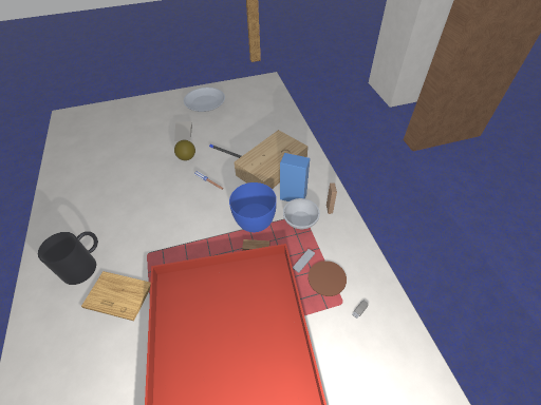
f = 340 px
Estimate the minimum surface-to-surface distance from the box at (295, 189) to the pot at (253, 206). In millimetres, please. 36
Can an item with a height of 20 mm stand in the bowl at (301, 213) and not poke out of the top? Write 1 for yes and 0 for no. 1
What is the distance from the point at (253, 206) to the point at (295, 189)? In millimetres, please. 133
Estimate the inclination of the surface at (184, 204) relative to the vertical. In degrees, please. 90
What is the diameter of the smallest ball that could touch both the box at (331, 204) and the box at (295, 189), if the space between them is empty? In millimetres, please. 63
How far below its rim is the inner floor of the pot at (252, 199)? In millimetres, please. 76
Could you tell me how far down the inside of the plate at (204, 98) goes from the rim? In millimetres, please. 17
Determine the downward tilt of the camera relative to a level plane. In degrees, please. 51
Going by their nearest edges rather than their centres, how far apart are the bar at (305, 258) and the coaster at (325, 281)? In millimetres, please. 16
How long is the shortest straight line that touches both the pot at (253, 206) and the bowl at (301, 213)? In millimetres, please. 20
